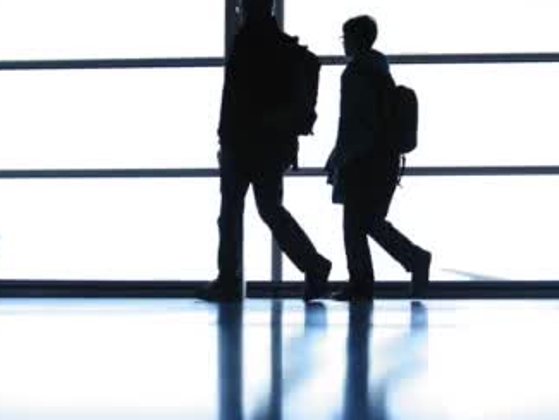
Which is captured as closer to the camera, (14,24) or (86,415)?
(86,415)

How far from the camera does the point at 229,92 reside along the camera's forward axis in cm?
373

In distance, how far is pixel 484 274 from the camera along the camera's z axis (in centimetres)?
654

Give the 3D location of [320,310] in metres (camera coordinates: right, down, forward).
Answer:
(0.16, 0.38, 3.35)

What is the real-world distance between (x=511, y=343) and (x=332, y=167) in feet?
7.70

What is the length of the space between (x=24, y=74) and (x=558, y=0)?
4.33 metres

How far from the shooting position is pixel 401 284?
622cm

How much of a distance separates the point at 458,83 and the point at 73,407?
6.24 meters

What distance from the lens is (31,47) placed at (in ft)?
23.4

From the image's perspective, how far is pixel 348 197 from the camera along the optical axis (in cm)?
403

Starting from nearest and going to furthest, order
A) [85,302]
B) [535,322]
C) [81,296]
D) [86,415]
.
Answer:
[86,415], [535,322], [85,302], [81,296]

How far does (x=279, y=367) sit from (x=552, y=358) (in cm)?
47

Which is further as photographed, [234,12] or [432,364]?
[234,12]

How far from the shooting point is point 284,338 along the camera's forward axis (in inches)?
77.0

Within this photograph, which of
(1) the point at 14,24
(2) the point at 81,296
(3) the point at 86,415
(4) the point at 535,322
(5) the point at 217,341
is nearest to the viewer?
(3) the point at 86,415

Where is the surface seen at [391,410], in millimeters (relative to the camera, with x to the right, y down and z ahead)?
(109, 195, 854)

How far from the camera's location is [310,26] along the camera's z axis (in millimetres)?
7148

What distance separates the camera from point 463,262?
7001mm

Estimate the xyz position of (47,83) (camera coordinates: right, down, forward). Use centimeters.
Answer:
(-183, -100, 713)

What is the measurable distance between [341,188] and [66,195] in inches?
137

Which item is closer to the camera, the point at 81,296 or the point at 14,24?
the point at 81,296

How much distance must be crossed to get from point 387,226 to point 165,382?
3.14 m

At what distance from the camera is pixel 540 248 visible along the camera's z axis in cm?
698
